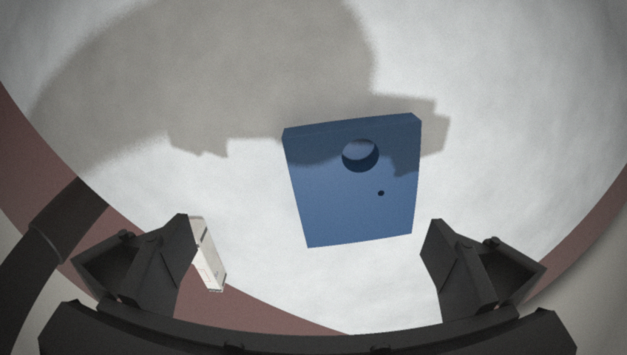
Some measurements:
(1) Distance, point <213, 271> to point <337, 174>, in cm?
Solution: Roughly 14cm
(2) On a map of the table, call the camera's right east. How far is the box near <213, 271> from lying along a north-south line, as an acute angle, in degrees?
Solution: Roughly 1°
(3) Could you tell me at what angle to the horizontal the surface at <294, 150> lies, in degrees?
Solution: Roughly 0°
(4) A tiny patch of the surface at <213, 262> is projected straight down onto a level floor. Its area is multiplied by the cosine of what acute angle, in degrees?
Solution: Roughly 90°
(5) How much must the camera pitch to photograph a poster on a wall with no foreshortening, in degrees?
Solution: Roughly 59°
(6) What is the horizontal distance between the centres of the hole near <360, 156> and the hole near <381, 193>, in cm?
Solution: Roughly 3cm
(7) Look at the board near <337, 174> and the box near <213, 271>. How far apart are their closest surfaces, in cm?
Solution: Roughly 8cm
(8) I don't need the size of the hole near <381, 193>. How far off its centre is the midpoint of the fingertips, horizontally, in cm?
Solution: Roughly 5cm
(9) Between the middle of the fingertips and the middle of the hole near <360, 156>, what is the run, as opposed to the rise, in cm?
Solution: Roughly 3cm
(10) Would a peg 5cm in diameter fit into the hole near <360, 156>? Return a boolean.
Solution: False
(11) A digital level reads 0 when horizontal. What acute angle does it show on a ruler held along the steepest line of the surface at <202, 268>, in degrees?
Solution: Roughly 0°
